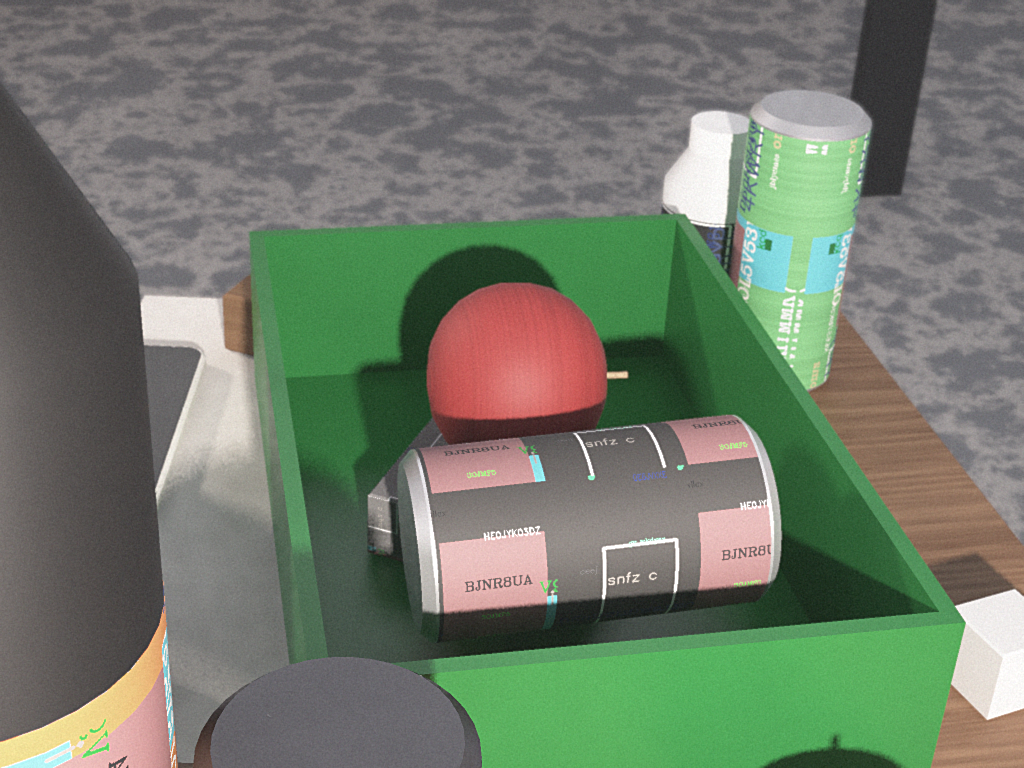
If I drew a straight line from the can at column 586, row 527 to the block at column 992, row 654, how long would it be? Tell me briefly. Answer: Around 153 millimeters.
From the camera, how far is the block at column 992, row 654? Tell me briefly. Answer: Close to 554 millimeters.
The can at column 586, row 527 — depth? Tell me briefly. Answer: Close to 520 millimeters.
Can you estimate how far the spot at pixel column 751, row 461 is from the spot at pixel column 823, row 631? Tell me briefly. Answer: Just about 73 millimeters.
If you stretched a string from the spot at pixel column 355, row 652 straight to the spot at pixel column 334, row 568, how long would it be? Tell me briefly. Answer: Estimated: 50 millimeters.
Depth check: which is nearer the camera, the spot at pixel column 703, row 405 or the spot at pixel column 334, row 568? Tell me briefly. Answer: The spot at pixel column 334, row 568 sits closer.
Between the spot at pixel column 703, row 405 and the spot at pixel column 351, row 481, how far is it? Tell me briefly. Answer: It comes to 162 millimeters.
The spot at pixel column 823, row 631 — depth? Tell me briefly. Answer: About 483 millimeters.
